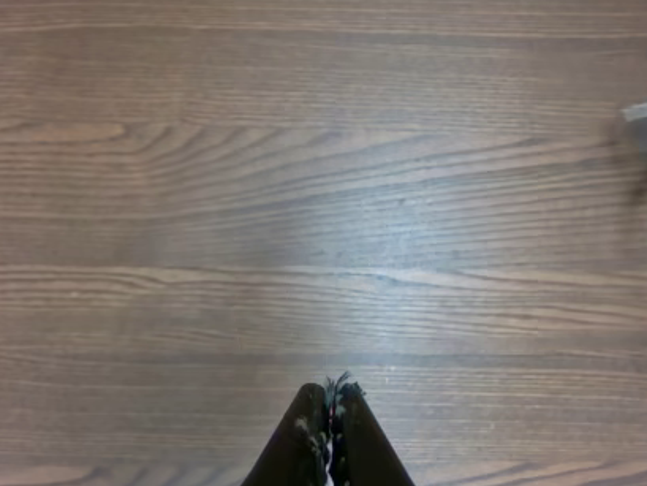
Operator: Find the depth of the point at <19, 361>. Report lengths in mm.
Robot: 428 mm
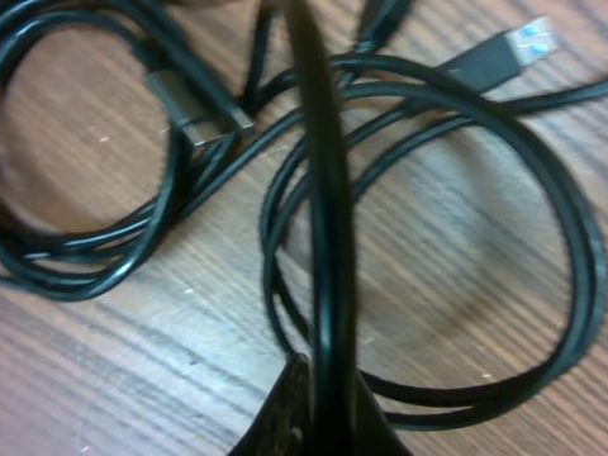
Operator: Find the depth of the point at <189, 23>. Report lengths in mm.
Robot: 143 mm
